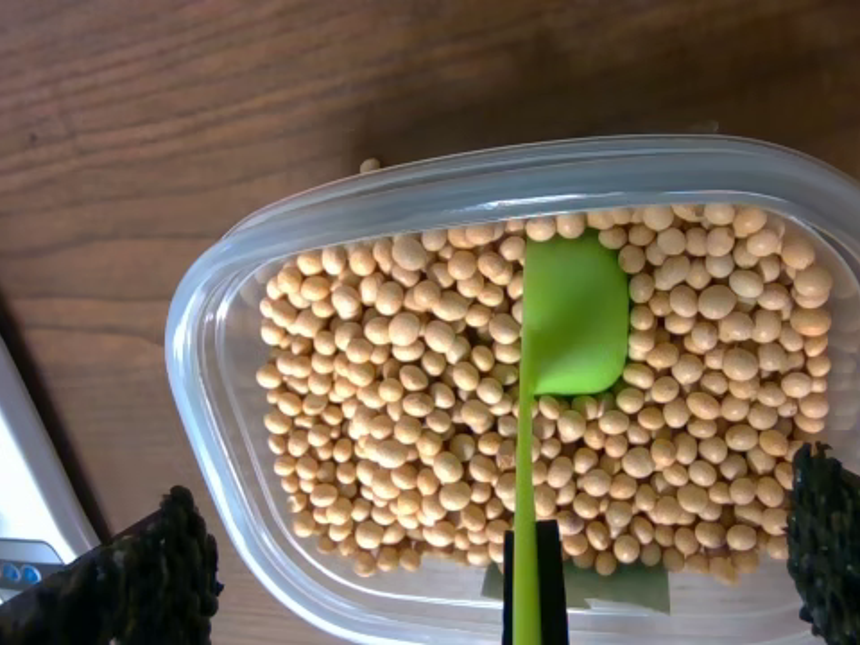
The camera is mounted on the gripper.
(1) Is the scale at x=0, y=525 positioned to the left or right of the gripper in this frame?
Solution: Left.
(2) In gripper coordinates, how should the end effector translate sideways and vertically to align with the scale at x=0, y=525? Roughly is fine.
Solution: Left by 23 centimeters, then down by 13 centimeters.
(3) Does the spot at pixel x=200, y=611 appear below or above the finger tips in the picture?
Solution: Below.
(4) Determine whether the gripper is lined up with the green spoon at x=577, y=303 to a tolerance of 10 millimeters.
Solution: No.
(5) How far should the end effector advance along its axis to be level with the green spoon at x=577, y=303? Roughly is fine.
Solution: Approximately 5 centimeters.
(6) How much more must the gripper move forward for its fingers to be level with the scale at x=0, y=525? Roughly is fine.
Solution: Approximately 13 centimeters.
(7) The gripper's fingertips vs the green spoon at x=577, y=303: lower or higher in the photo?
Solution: Lower.
